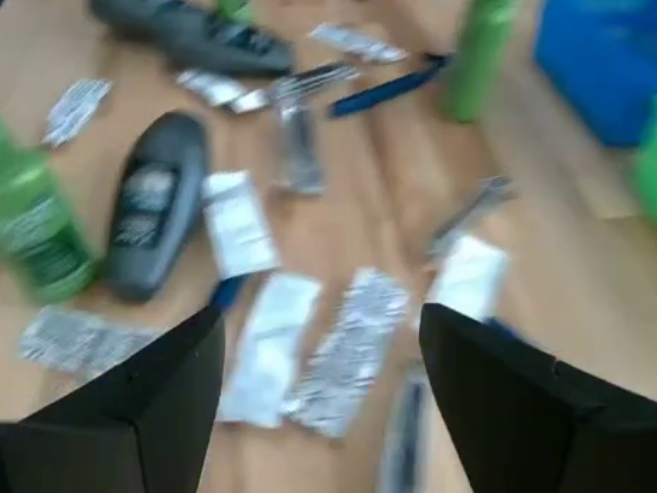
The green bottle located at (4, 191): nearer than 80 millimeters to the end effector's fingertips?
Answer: no
